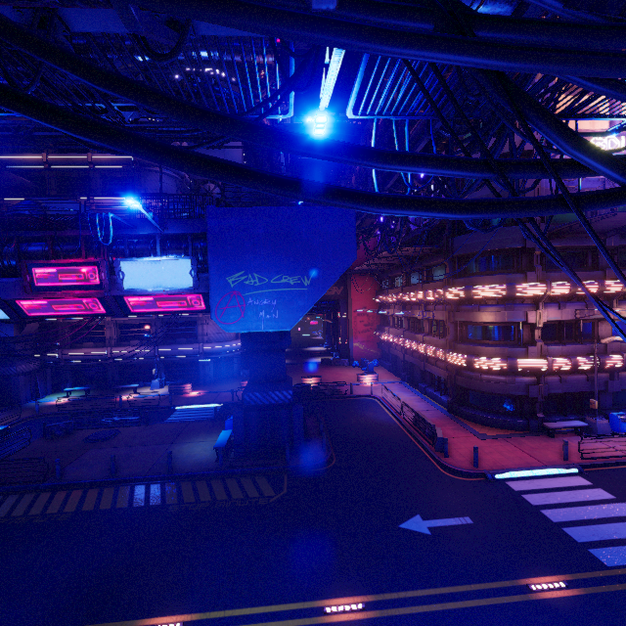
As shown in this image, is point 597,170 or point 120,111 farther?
point 120,111

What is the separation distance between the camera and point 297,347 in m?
63.0

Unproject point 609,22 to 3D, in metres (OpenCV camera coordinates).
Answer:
(2.13, -2.08, 2.25)

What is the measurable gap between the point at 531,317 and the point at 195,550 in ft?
70.5

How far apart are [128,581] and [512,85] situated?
14996 millimetres

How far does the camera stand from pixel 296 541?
11.6m

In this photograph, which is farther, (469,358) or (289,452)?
(469,358)

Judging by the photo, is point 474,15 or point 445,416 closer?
point 474,15

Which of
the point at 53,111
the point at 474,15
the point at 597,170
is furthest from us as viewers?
the point at 597,170

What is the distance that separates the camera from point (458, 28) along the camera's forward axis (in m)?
2.14

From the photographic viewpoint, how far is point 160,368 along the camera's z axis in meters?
35.4

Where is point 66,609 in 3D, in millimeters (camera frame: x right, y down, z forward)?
(-7323, 8803, 9281)

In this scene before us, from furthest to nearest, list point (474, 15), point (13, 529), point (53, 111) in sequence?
1. point (13, 529)
2. point (474, 15)
3. point (53, 111)

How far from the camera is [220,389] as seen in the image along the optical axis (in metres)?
32.9

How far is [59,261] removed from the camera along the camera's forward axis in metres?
14.4

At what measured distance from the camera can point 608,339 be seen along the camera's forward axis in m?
18.1

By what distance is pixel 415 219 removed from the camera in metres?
31.0

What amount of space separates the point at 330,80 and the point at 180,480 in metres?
18.0

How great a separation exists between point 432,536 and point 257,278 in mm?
12892

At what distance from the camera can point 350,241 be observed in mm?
15703

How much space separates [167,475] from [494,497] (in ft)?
51.6

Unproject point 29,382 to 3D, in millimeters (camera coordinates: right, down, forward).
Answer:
(-28215, 6968, 31188)

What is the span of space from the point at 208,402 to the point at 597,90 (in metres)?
30.3
